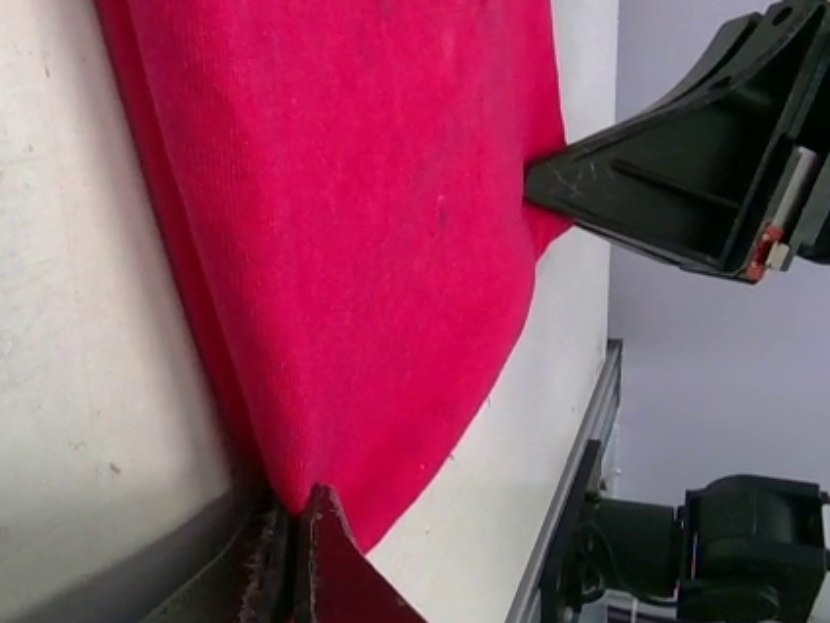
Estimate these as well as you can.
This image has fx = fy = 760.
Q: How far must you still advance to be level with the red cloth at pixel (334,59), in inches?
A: About 2.1 in, forward only.
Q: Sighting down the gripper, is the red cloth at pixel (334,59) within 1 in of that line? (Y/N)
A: N
